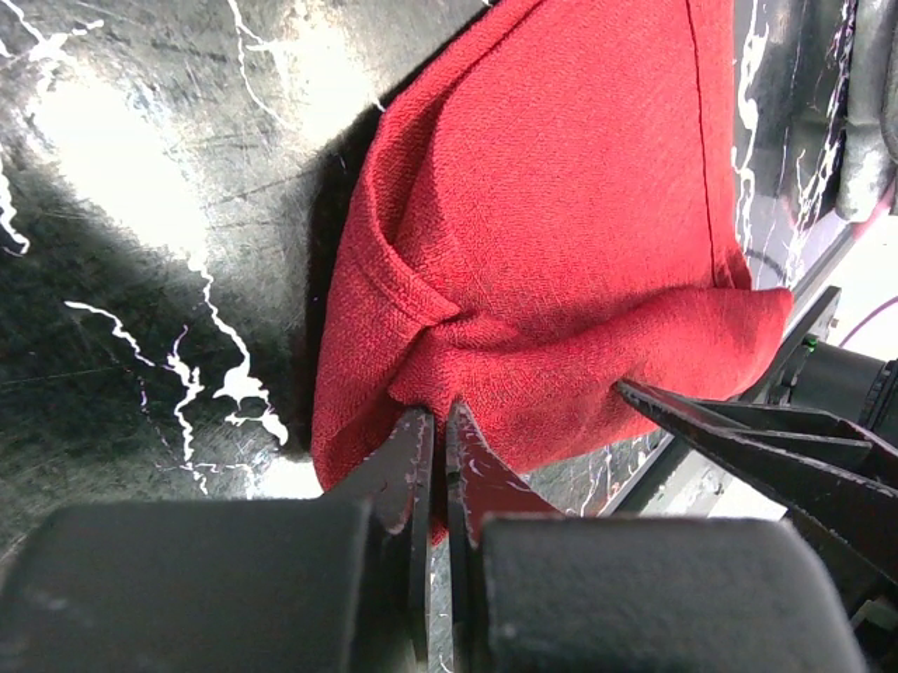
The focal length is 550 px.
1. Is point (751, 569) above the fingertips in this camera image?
No.
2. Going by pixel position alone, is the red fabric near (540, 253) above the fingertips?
Yes.
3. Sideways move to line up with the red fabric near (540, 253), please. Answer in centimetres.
Roughly 3.1 centimetres right.
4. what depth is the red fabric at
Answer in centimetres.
Looks like 18.0 centimetres.
